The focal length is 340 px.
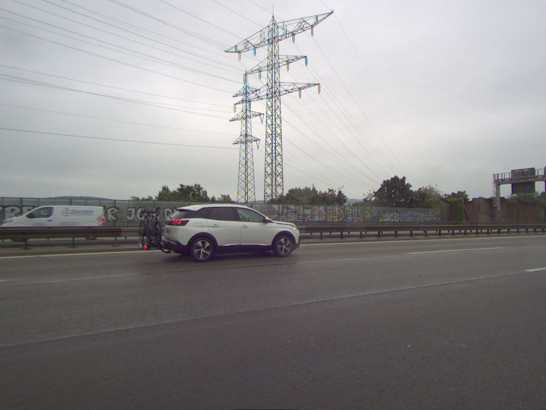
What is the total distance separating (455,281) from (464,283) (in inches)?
8.1

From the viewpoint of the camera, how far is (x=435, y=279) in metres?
7.38

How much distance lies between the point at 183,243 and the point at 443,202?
5643 cm

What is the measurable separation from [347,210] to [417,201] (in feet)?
56.8

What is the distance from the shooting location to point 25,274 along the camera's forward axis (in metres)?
7.23

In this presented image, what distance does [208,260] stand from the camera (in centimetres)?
944

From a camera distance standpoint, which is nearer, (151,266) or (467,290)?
(467,290)

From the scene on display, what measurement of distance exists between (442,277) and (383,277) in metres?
1.44

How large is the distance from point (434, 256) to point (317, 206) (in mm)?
30177

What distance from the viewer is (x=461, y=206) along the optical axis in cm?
5893

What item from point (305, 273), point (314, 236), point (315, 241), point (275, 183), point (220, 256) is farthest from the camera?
point (275, 183)

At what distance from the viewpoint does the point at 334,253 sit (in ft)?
37.6

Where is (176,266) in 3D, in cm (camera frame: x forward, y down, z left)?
(882, 156, 255)

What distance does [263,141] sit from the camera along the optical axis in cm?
6644

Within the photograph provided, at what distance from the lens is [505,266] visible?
937 centimetres

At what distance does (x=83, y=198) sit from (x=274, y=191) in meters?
39.8

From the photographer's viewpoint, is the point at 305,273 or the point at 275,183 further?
the point at 275,183

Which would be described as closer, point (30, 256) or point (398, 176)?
point (30, 256)

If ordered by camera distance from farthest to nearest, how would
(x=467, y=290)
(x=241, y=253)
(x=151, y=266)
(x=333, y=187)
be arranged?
(x=333, y=187) → (x=241, y=253) → (x=151, y=266) → (x=467, y=290)

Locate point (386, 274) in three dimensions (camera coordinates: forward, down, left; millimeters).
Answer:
(7839, 1561, -2643)

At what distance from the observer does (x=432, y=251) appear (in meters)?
12.6

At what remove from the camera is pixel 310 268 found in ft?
27.7

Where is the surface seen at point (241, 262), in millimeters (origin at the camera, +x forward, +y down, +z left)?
(9240, 1519, 860)
